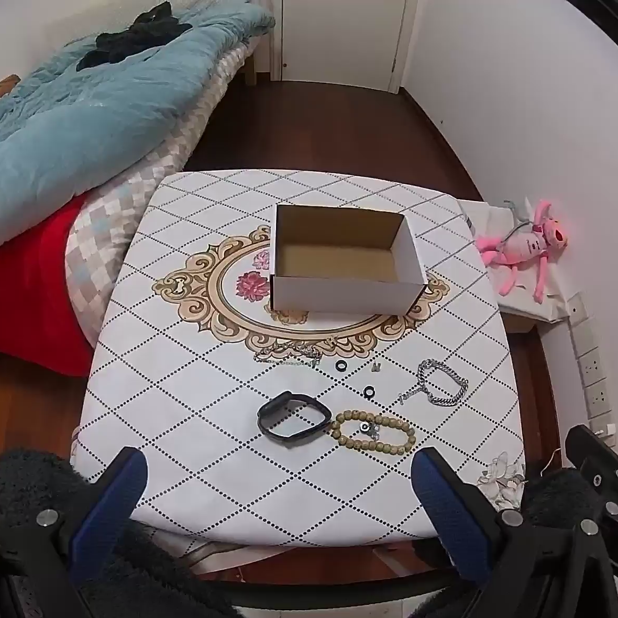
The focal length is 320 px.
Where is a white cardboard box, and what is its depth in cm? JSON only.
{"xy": [333, 258], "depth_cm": 41.9}
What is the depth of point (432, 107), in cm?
128.7
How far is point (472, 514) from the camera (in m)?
0.067
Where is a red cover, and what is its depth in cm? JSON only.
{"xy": [8, 304], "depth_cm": 43.9}
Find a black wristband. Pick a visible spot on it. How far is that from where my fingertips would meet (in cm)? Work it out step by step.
Where the fingertips would meet: pixel (276, 439), depth ≈ 13.1 cm
Black wristband: pixel (284, 398), depth ≈ 33.1 cm
Forward = object depth - fingertip depth = 33.1 - 13.1 = 20.0 cm
Right of the fingertips ≈ 0.8 cm
Down from the fingertips ≈ 1.0 cm
Straight-line distance = √(forward² + right² + down²) = √(20.0² + 0.8² + 1.0²) = 20.0 cm
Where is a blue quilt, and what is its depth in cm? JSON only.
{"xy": [66, 131], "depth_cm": 34.7}
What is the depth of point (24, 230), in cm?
36.3
